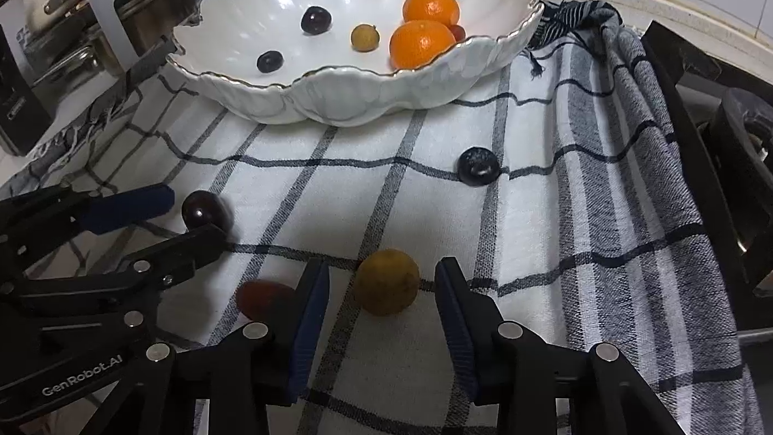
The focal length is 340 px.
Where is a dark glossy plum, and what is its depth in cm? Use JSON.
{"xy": [205, 210], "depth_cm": 15.9}
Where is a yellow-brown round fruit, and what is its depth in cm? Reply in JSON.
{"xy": [388, 281], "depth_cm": 12.5}
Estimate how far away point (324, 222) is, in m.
0.168
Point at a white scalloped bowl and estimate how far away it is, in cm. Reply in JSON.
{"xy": [344, 68], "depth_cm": 12.9}
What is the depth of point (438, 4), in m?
0.243
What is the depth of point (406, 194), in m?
0.171
